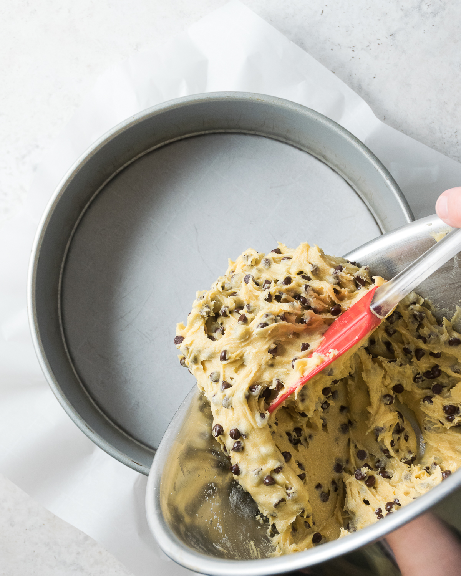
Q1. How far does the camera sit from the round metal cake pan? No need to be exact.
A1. 0.42 m

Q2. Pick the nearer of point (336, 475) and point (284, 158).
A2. Point (336, 475)

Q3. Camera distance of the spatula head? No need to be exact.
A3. 0.31 m

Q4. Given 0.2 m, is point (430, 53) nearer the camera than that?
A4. Nope

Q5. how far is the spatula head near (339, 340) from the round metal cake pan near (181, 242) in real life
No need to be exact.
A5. 0.15 m

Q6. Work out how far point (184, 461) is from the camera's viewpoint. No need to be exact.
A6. 0.32 m

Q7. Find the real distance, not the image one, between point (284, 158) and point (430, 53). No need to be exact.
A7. 0.13 m

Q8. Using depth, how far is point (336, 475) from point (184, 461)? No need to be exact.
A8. 0.08 m

